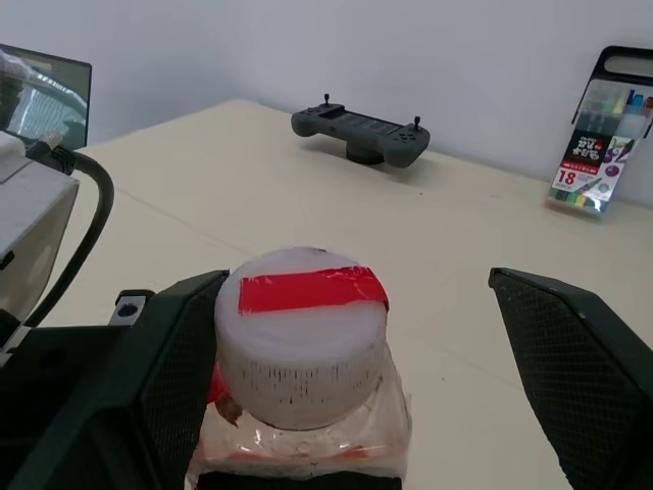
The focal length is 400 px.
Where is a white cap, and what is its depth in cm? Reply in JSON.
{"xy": [300, 366], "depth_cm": 7.6}
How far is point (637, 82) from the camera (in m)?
0.480
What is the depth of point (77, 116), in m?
0.881
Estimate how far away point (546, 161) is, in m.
0.583
